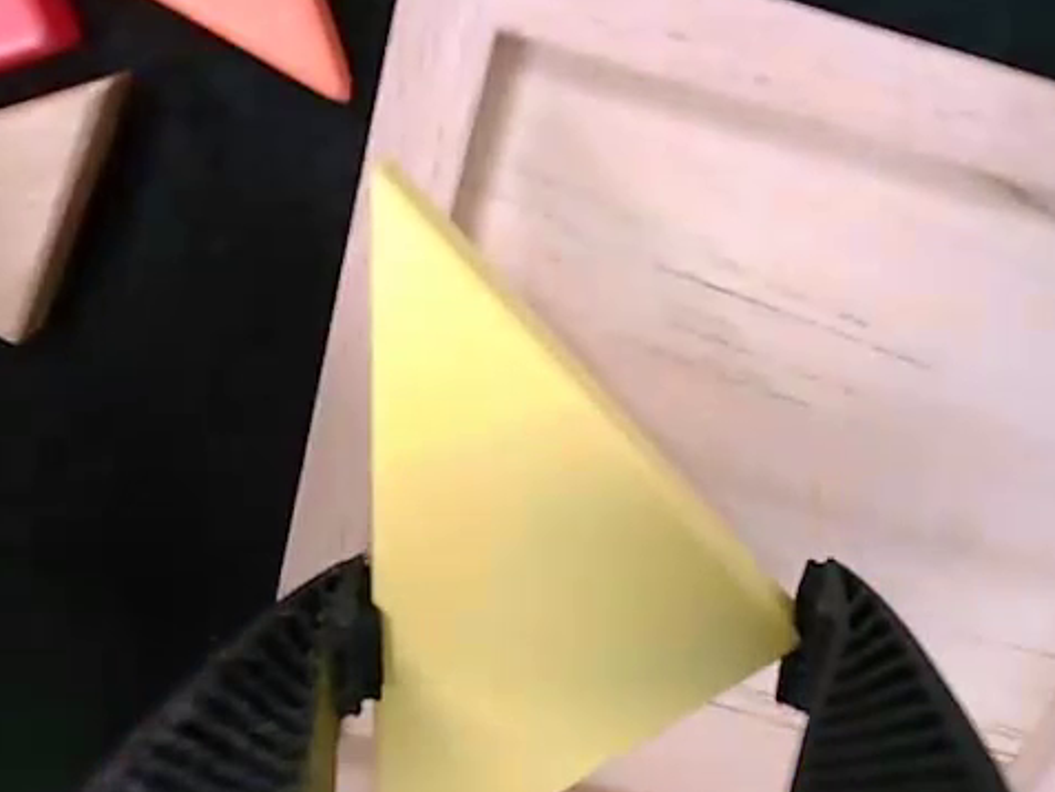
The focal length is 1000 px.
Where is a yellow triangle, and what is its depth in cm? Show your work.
Position in the image: (529, 582)
Edges: (369, 533), (723, 528)
Apparent span = √((723 - 369)² + (533 - 528)²) = 354 px
True span ≈ 4.0 cm
Distance from the camera = focal length × true span / apparent span = 1000 × 4.0 / 354 = 11.3 cm
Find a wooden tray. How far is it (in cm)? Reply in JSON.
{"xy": [879, 317], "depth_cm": 12.1}
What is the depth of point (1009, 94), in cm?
10.6
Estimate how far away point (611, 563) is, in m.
0.112
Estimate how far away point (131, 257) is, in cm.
12.1
